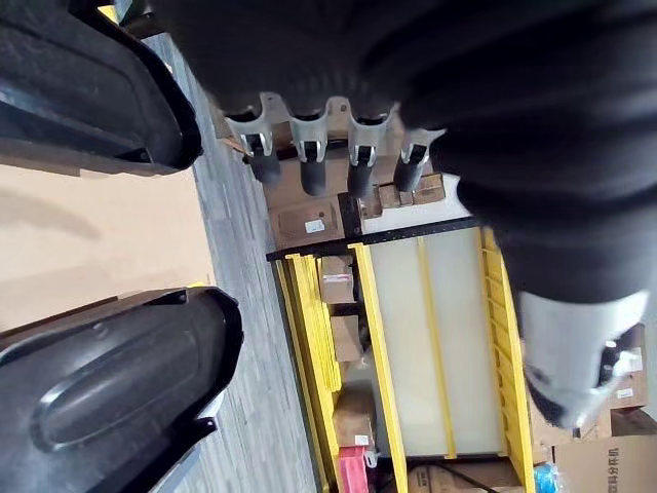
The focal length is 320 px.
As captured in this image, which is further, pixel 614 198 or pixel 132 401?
pixel 132 401

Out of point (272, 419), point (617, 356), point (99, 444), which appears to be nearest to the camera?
point (617, 356)

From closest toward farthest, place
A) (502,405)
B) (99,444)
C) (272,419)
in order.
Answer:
(99,444) → (272,419) → (502,405)

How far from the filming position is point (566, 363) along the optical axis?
126mm

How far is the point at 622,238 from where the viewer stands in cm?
6.6

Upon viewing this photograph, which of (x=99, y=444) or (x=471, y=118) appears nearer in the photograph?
(x=471, y=118)

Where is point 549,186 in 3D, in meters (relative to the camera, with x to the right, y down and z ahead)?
(0.044, -0.017, 0.067)

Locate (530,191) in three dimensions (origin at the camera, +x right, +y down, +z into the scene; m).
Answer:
(0.045, -0.017, 0.075)

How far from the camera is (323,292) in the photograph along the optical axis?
1.618 m

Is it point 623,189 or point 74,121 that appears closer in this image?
point 623,189

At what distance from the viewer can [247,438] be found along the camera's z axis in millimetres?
1243

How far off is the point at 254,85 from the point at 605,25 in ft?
0.250

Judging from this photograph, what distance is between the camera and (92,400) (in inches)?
9.36

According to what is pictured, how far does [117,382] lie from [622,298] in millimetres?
314

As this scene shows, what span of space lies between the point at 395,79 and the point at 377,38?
10mm

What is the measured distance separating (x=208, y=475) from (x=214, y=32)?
3.981 feet

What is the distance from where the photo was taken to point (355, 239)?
1.594m

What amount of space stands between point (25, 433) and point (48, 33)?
0.908 feet

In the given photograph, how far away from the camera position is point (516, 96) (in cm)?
6.6

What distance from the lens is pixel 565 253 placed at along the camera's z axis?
2.85 inches

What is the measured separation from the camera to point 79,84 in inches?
9.92

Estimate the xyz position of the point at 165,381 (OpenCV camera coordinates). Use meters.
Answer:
(-0.161, 0.108, 0.302)

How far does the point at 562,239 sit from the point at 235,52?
0.282 feet
